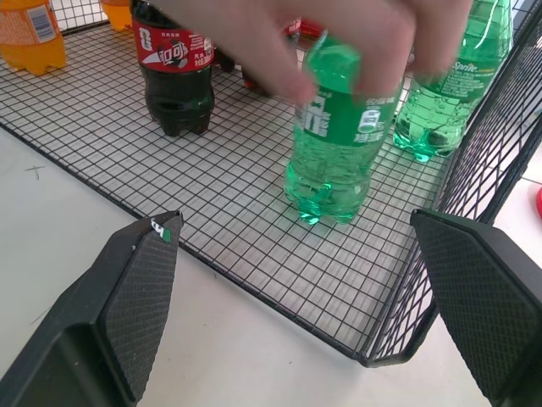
Which is closest to the camera between the spot at pixel <303, 388> and the spot at pixel <152, 248>?
The spot at pixel <152, 248>.
closest to cam between the spot at pixel <461, 99> and the spot at pixel <30, 230>?
The spot at pixel <30, 230> is the nearer one.
In this picture, how far from the camera is the spot at pixel <123, 231>, in m?
It's 0.078 m away.
What's the depth to the spot at pixel <110, 119>, in m?
I'd say 0.325 m.
I want to know how far the spot at pixel <303, 388> is from the spot at pixel <110, 119>. I need it in m.
0.290 m or so.
